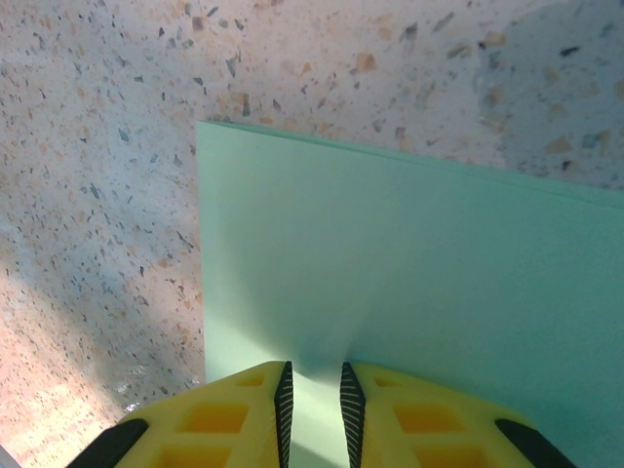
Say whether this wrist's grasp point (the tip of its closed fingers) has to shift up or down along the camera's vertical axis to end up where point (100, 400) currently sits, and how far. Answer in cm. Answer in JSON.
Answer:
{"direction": "down", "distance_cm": 3.8}

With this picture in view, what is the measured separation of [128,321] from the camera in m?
0.14

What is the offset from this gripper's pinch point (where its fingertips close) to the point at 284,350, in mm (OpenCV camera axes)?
(-9, -5, 6)

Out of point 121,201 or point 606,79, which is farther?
point 121,201

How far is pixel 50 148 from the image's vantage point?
12.7 centimetres

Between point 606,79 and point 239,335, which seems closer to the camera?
point 606,79

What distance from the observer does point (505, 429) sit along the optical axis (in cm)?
5.8

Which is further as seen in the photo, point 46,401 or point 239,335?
point 46,401

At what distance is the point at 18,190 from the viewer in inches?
5.81

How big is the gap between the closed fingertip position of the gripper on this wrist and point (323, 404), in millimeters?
11

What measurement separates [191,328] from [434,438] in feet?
0.27

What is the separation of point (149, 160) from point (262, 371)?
0.07 meters

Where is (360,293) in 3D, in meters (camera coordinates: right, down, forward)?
(0.010, 0.012, 0.082)

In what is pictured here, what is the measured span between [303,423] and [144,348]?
6.7 centimetres

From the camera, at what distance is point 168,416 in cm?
6.3

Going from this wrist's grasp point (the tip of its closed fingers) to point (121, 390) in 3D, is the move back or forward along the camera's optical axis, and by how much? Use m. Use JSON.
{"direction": "forward", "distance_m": 0.064}

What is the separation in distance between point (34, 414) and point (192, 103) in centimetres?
23.4

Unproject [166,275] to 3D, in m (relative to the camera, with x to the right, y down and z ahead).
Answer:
(-0.045, 0.011, 0.117)

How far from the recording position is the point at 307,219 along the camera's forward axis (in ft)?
0.27

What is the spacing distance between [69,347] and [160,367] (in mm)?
64

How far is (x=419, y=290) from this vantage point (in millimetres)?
74

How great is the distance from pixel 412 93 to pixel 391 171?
14mm

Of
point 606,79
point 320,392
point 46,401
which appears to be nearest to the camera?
point 606,79

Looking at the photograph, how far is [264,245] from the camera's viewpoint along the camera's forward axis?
3.61 inches

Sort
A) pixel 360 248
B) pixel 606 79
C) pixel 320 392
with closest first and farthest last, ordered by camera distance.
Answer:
pixel 606 79
pixel 360 248
pixel 320 392

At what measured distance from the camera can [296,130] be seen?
0.259 ft

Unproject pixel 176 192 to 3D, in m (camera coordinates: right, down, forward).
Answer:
(-0.037, -0.012, 0.103)
